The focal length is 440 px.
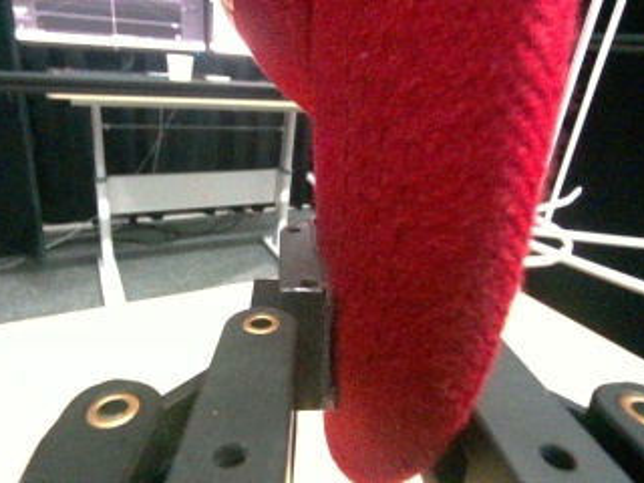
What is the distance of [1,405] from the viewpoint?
336 mm

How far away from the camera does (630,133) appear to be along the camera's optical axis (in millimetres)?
1189

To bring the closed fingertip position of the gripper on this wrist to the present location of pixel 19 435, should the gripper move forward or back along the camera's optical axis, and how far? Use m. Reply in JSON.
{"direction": "forward", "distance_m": 0.202}

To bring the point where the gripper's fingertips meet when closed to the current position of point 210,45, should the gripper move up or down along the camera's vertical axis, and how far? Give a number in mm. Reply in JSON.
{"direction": "up", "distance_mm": 694}

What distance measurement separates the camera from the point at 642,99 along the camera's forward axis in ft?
3.80

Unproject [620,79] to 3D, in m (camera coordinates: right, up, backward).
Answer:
(0.790, 0.431, -1.209)

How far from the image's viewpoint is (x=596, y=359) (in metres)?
0.52

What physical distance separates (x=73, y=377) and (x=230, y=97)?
0.86 meters

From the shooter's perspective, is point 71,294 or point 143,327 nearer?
point 143,327

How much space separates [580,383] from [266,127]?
1730 millimetres

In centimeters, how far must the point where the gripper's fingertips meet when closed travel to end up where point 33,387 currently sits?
37.2

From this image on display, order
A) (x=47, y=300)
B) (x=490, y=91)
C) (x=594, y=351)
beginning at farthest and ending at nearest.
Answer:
1. (x=47, y=300)
2. (x=594, y=351)
3. (x=490, y=91)

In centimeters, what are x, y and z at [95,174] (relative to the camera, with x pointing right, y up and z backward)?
(-77.5, 23.1, -144.1)

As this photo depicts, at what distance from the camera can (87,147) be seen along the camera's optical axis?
1.74m

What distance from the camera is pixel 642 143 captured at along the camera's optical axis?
3.816 feet

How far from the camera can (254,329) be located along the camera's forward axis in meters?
0.07

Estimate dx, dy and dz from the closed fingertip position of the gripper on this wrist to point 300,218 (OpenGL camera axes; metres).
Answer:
(-0.121, 0.128, -2.266)

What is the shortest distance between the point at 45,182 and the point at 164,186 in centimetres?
54.6

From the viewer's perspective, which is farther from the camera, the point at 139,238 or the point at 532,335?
the point at 139,238

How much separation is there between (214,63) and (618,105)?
1272 mm

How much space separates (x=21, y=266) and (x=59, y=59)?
0.77 meters

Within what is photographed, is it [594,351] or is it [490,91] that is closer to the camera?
[490,91]

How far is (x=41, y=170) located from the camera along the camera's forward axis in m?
1.69

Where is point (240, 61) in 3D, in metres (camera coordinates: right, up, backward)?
(-0.308, 0.677, -1.621)

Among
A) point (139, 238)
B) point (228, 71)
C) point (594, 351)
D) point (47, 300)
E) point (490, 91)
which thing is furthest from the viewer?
point (139, 238)

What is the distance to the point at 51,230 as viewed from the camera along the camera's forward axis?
1781 millimetres
